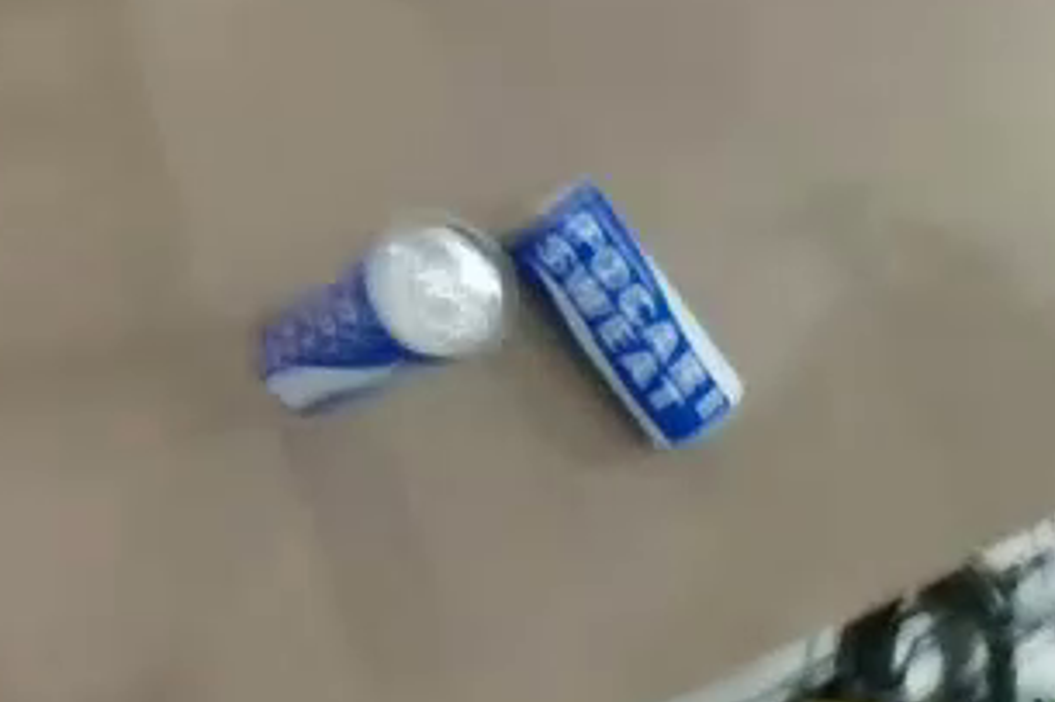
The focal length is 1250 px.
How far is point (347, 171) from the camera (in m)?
0.562
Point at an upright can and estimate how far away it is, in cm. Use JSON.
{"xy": [389, 306], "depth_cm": 41.9}
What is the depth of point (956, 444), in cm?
75.7
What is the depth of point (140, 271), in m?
0.501
